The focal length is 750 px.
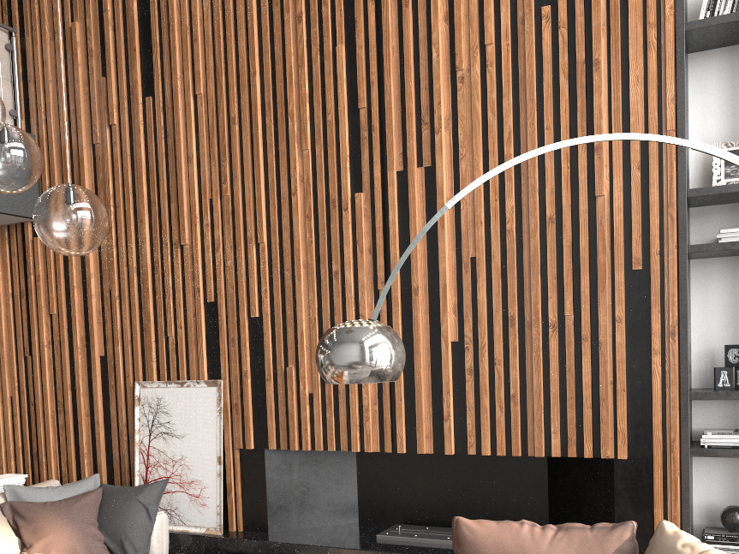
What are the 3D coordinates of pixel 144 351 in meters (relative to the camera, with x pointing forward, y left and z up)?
(5.13, 1.54, -0.51)

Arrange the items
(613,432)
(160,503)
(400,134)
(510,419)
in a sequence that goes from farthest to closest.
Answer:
(160,503)
(400,134)
(510,419)
(613,432)

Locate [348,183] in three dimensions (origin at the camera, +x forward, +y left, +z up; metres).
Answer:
(4.51, 0.12, 0.53)

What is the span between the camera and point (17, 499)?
176 inches

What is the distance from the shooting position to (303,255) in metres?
4.63

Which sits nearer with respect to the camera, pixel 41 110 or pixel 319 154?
pixel 319 154

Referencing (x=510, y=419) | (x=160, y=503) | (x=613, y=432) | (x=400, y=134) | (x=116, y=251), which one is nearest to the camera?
(x=613, y=432)

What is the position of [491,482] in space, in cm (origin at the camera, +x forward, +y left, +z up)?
(447, -75, -126)

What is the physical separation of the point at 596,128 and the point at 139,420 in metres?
3.39

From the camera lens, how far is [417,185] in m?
4.34

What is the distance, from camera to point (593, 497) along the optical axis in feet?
12.8

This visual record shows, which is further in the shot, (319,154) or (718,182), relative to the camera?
(319,154)

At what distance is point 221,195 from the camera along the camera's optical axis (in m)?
4.93

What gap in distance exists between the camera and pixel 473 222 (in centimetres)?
417

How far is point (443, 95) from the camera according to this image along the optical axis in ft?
14.2

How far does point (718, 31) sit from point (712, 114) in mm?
417

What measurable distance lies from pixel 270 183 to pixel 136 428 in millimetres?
1888

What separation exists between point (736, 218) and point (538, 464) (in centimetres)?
172

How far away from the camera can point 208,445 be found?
4763mm

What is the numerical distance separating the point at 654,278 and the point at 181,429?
3.06 metres

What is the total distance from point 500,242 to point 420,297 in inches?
21.1

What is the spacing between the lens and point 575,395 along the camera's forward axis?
152 inches

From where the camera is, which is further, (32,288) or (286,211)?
(32,288)
